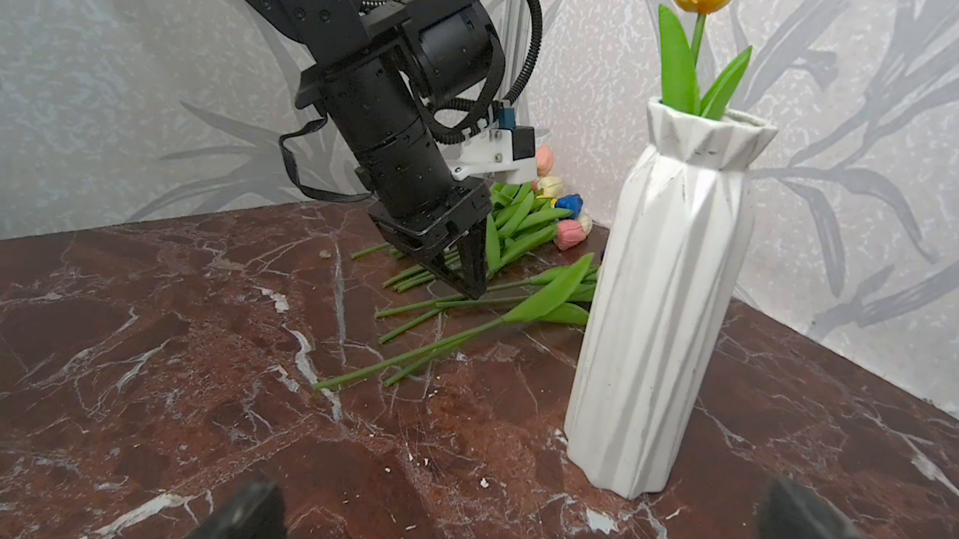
Operator: If this photo were rotated 360 degrees, which side would the white vase be on, left or right?
Robot: right
Operator: If a conveyor moved the white vase sideways until it reached the gripper, would it carry the white vase left or right in the camera image?
Robot: left
